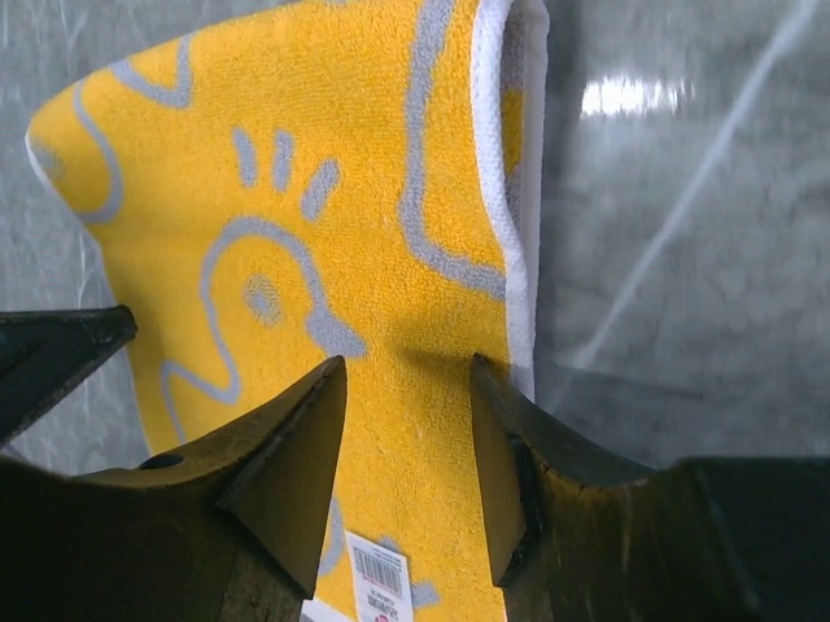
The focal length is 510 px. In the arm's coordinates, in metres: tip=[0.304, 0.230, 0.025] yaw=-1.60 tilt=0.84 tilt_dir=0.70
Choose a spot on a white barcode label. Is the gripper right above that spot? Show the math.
White barcode label: at (383, 570)
Where the gripper would land: (422, 363)
Error right in the picture ≈ -0.021 m
Error up in the picture ≈ -0.093 m
Picture right, in the arm's axes = (cos(yaw), sin(yaw)) = (cos(-1.60), sin(-1.60)) = (-0.029, -1.000)
Picture up, in the arm's axes = (-sin(yaw), cos(yaw)) = (1.000, -0.029)
Move = error right * picture right + error up * picture up = -0.021 * (-0.029, -1.000) + (-0.093) * (1.000, -0.029) = (-0.092, 0.024) m
Goal = tip + move = (0.304, 0.230) + (-0.092, 0.024) = (0.212, 0.254) m
Length of the move = sqrt((-0.092)^2 + 0.024^2) = 0.095 m
Lined up (within 0.02 m)? 0.095 >= 0.02, so no
